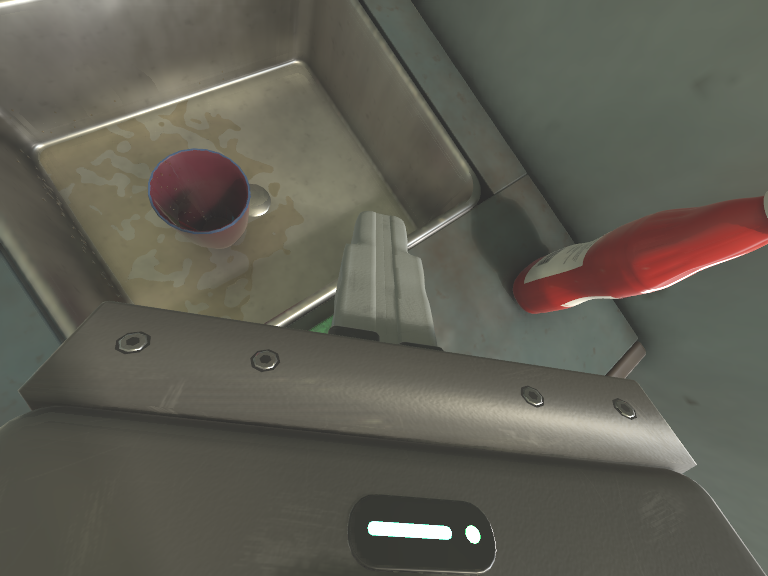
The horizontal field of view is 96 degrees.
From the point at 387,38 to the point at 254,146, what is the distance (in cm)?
22.3

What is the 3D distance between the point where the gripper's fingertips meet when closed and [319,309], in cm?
16.7

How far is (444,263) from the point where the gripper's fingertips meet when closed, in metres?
0.208

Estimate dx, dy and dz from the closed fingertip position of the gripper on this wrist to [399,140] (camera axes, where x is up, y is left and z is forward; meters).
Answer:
(0.169, -0.023, 0.297)

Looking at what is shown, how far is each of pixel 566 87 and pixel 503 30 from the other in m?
0.090

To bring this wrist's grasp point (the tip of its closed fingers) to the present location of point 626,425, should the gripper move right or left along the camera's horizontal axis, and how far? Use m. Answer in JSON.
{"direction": "right", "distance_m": 0.050}

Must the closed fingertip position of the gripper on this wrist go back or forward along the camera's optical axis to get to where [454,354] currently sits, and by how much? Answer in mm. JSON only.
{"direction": "back", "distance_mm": 80}

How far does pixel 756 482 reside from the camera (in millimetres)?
395

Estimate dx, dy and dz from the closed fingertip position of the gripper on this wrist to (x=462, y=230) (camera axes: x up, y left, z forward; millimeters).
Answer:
(37, -86, 212)

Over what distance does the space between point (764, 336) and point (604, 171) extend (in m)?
0.206

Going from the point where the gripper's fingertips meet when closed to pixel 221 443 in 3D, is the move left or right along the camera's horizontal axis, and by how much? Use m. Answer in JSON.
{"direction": "left", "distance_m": 0.019}

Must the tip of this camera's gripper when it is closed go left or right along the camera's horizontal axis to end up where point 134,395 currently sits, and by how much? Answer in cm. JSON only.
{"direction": "left", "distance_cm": 3.3}

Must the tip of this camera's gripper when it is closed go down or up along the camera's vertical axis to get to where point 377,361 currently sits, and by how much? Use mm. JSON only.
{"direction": "down", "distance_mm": 38}

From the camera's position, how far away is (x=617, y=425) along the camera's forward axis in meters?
0.066

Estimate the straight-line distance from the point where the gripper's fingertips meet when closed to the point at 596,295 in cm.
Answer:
22.4

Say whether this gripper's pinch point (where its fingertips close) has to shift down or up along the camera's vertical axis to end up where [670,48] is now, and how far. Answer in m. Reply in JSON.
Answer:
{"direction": "up", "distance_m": 0.159}

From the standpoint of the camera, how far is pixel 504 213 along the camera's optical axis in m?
0.384

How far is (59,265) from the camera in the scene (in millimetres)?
288

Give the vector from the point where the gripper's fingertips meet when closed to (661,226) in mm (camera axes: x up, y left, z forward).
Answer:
(19, -194, 86)

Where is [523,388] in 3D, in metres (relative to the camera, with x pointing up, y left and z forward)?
(-0.020, -0.027, 0.068)
